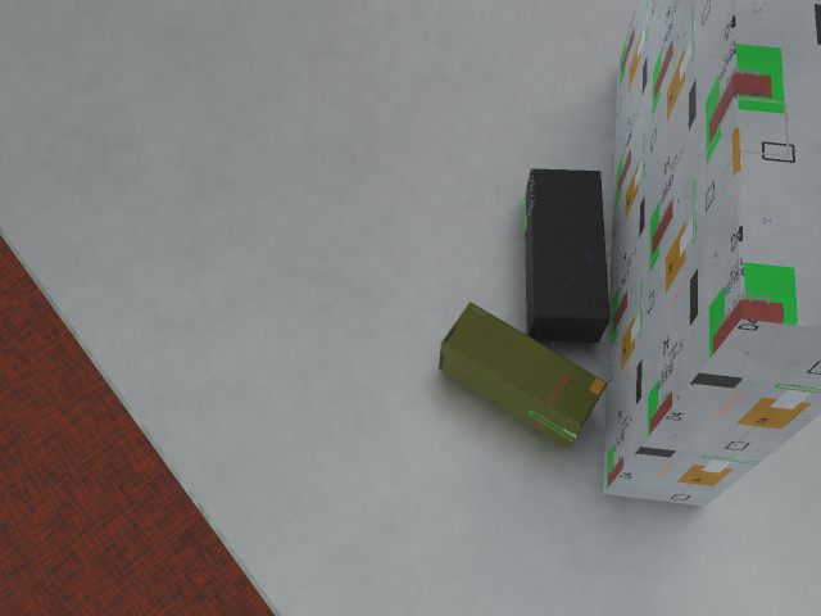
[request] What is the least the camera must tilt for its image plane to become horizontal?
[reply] Roughly 25°.
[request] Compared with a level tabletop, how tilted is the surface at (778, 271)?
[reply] Roughly 0°.
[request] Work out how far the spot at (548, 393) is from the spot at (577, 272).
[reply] Roughly 5.7 cm.
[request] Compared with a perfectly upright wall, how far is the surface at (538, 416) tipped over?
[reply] Roughly 0°.
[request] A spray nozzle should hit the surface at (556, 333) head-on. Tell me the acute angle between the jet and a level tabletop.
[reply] Roughly 0°.
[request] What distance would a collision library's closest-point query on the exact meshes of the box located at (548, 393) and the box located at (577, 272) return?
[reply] Roughly 1.0 cm.
